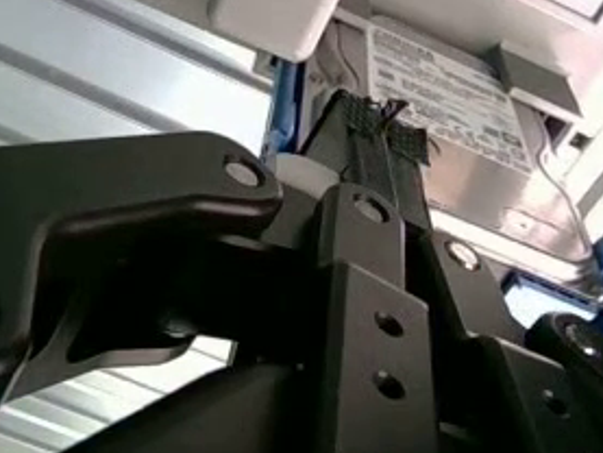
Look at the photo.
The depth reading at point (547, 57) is 36.1 centimetres.
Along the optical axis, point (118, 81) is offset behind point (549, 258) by 13.9 centimetres.
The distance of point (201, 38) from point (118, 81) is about 4.4 centimetres.
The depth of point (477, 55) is 36.3 centimetres.
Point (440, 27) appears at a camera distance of 35.6 centimetres.
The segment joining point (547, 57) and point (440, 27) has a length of 4.8 centimetres.
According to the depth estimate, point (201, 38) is 37.2 centimetres from the camera.
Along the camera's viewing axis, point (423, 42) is 33.8 centimetres out.
